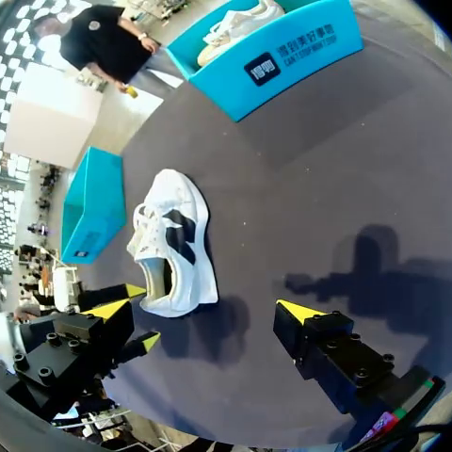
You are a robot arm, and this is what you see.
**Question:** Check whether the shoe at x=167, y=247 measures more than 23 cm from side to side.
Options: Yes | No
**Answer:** No

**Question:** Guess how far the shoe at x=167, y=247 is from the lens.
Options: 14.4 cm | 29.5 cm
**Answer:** 29.5 cm

